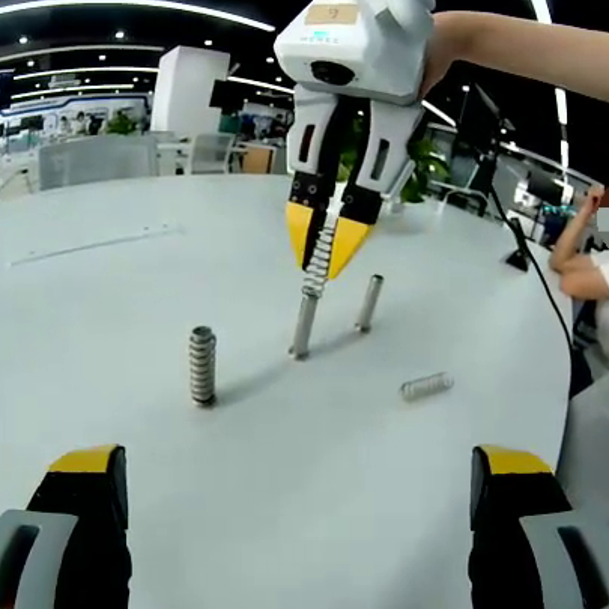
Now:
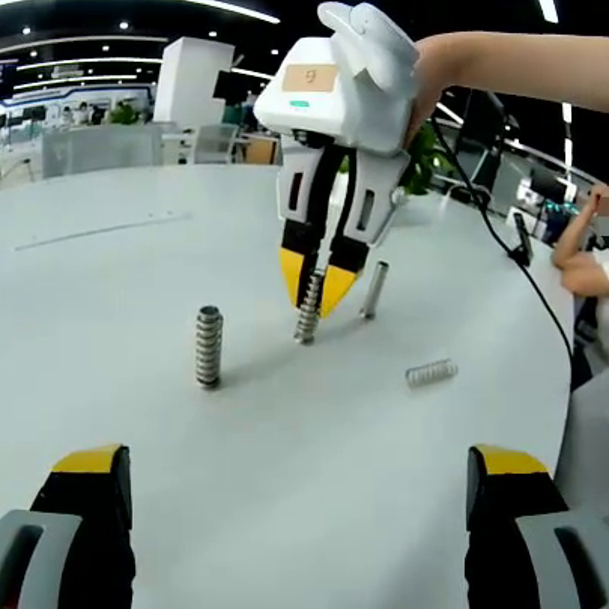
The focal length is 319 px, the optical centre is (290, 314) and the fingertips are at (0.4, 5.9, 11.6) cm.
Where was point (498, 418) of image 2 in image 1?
[495, 426]
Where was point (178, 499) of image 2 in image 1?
[176, 512]
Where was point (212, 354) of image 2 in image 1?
[206, 373]
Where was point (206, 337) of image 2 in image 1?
[199, 357]
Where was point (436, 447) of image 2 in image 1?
[434, 460]
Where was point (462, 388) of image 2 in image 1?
[459, 400]
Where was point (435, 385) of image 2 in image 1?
[431, 397]
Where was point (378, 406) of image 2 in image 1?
[374, 421]
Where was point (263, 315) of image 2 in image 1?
[257, 333]
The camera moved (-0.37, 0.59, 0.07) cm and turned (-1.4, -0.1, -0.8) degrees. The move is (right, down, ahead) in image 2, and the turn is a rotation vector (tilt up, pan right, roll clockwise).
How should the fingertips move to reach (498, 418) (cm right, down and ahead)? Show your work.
Same point in image 1: (495, 426)
Lens distortion: too large to triangulate
Estimated depth ~ 20.9 cm
Right of the camera ~ 16.9 cm
Down from the camera ~ 8.5 cm
From the fingertips = (right, down, depth) - fingertips = (16.9, 8.5, 20.9) - (0.4, 5.9, 11.6) = (16.5, 2.6, 9.3) cm
Would the fingertips close on that exact spot? no
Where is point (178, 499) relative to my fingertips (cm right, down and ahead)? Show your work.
Same point in image 1: (176, 512)
Lens distortion: too large to triangulate
Estimated depth ~ 13.1 cm
Right of the camera ~ -5.5 cm
Down from the camera ~ 9.2 cm
From the fingertips = (right, down, depth) - fingertips = (-5.5, 9.2, 13.1) - (0.4, 5.9, 11.6) = (-5.9, 3.3, 1.5) cm
Would the fingertips close on that exact spot? no
